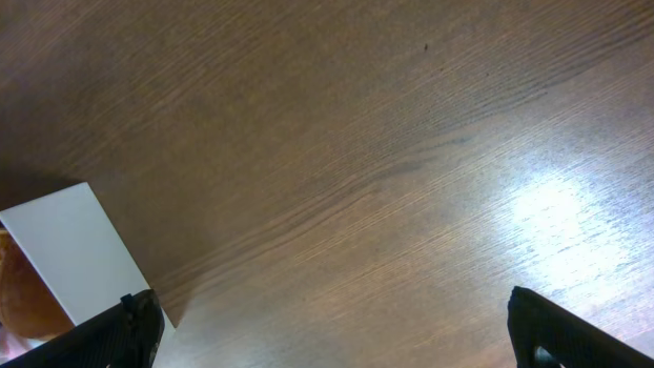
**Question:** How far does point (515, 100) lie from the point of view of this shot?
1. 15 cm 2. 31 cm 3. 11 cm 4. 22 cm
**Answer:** 2

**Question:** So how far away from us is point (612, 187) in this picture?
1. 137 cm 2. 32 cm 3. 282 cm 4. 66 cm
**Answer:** 2

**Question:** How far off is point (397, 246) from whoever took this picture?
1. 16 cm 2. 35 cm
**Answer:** 2

